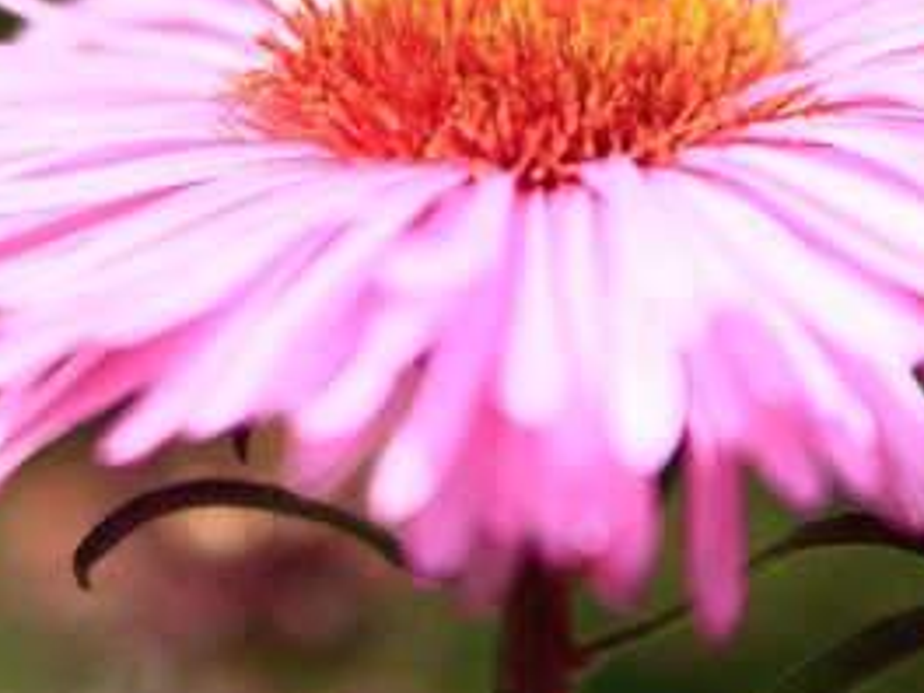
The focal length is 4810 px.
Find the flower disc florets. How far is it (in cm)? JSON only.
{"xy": [523, 50], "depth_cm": 14.0}
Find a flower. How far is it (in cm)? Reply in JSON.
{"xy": [505, 222], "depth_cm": 12.6}
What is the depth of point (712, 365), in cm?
11.6
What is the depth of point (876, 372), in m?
0.117
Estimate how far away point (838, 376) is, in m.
0.116
